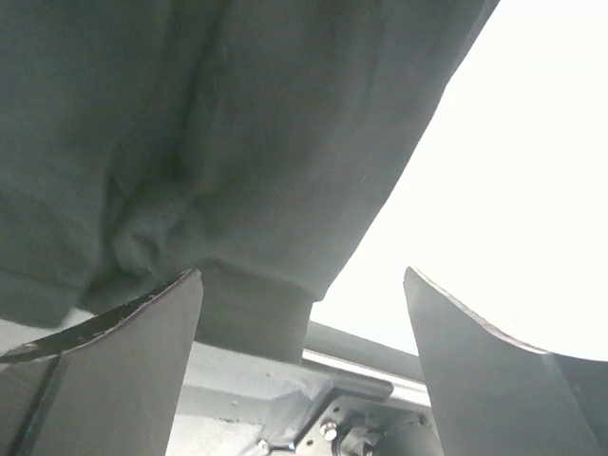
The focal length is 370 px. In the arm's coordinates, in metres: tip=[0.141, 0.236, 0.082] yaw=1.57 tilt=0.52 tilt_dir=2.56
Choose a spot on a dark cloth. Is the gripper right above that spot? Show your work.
Dark cloth: at (237, 124)
Going straight down, the gripper lands at: (273, 226)
Error right in the picture ≈ -0.013 m
Error up in the picture ≈ 0.051 m
Picture right, in the arm's axes = (cos(yaw), sin(yaw)) = (cos(1.57), sin(1.57)) = (0.001, 1.000)
Picture up, in the arm's axes = (-sin(yaw), cos(yaw)) = (-1.000, 0.001)
Move = error right · picture right + error up · picture up = -0.013 · (0.001, 1.000) + 0.051 · (-1.000, 0.001) = (-0.051, -0.013) m
Goal = tip + move = (0.141, 0.236) + (-0.051, -0.013) = (0.090, 0.223) m
Distance to move = √((-0.051)² + (-0.013)²) = 0.053 m
Lined up (within 0.02 m)? 0.053 ≥ 0.02, so no
